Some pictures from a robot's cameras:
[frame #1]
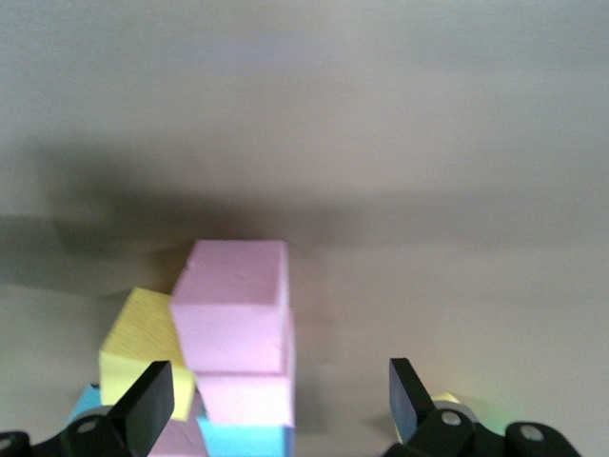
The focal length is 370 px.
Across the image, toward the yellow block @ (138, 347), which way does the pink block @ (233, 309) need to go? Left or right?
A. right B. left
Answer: B
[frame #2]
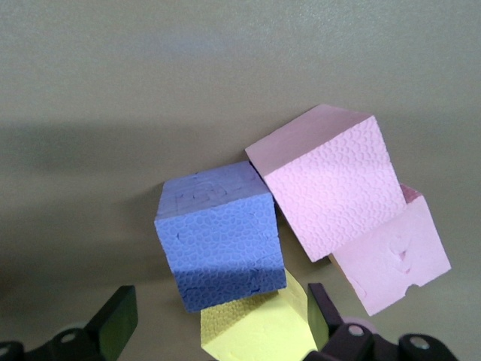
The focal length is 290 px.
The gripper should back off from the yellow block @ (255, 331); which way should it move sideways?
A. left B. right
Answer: A
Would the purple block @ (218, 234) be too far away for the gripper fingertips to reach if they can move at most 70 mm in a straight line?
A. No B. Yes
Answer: A
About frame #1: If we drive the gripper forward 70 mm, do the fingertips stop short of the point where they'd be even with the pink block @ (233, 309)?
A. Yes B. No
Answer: B
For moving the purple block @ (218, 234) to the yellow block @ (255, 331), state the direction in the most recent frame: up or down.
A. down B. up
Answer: A
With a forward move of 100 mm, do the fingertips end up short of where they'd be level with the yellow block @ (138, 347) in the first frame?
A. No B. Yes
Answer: A
